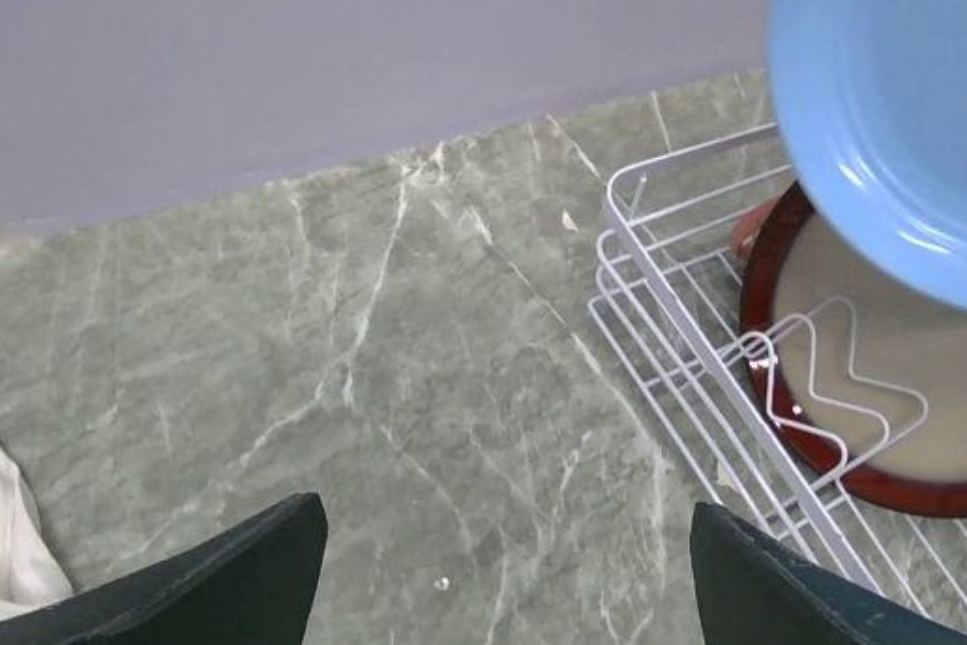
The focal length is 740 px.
Q1. side-to-side offset of the blue plate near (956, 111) from fingertips
A1. Right by 15.6 cm

Q2. Tell me whether the jaws would still fall short of the blue plate once pushed 40 cm along their axis.
A2. No

